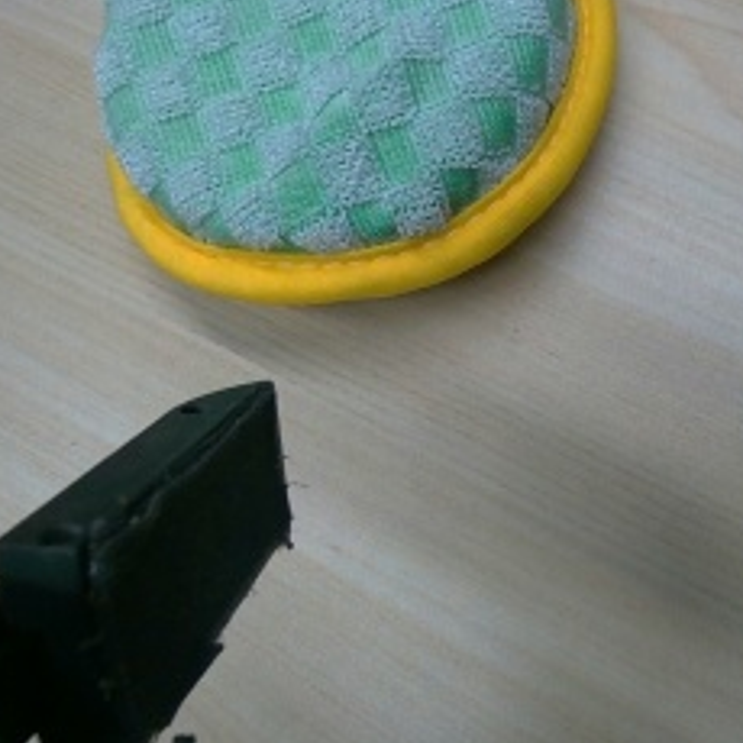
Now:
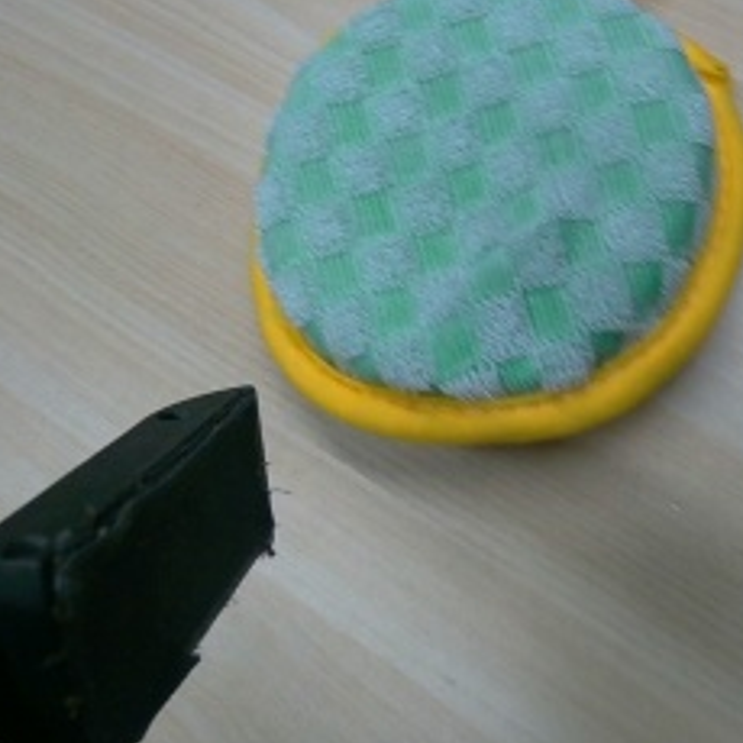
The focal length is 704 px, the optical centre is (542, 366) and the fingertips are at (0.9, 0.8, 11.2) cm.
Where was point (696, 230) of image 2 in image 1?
[549, 67]
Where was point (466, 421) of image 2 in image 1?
[324, 275]
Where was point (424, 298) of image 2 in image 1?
[270, 149]
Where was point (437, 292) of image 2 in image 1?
[281, 141]
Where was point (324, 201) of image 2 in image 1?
[165, 64]
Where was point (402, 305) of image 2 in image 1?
[249, 160]
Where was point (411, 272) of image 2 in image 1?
[258, 128]
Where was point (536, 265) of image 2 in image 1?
[380, 106]
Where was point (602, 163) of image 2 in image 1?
[449, 3]
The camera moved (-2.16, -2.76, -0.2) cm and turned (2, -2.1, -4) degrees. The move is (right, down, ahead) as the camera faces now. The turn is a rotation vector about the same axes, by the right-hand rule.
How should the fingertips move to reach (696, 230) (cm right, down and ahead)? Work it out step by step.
Match in image 1: (549, 67)
Lens distortion: small
Corrected for the turn = (549, 67) rotated by (-2, 2.1, 4) degrees = (594, 97)
Shift in y = 97 − 230 = -133 px
Pixels from centre = 97 − 366 = -269 px
Depth = (focal length × move down − pixels from centre × move ahead) ÷ shift = (704 × (-2.76) − (-269) × (-0.2)) ÷ (-133) = (-1943.04 − 53.8) ÷ (-133) = -1996.84 ÷ (-133) = 15.0 cm
Right of the camera = (x − centre x) × depth ÷ focal length = (696 − 542) × 15.0 ÷ 704 = 3.3 cm
Down from the camera = (y − centre y) × depth ÷ focal length = (230 − 366) × 15.0 ÷ 704 = -2.9 cm
Offset = (right, down, depth) − fingertips = (3.3, -2.9, 15.0) − (0.9, 0.8, 11.2) = (2.4, -3.7, 3.8) cm
If I closed now, would that point be between the fingertips? no
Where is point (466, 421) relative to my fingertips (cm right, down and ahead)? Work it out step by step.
Match in image 1: (324, 275)
Lens distortion: small
Corrected for the turn = (324, 275) rotated by (-2, 2.1, 4) degrees = (359, 287)
Shift in y = 287 − 421 = -134 px
Pixels from centre = 287 − 366 = -79 px
Depth = (focal length × move down − pixels from centre × move ahead) ÷ shift = (704 × (-2.76) − (-79) × (-0.2)) ÷ (-134) = (-1943.04 − 15.8) ÷ (-134) = -1958.84 ÷ (-134) = 14.6 cm
Right of the camera = (x − centre x) × depth ÷ focal length = (466 − 542) × 14.6 ÷ 704 = -1.6 cm
Down from the camera = (y − centre y) × depth ÷ focal length = (421 − 366) × 14.6 ÷ 704 = 1.1 cm
Offset = (right, down, depth) − fingertips = (-1.6, 1.1, 14.6) − (0.9, 0.8, 11.2) = (-2.5, 0.3, 3.4) cm
If I closed now, would that point be between the fingertips? no
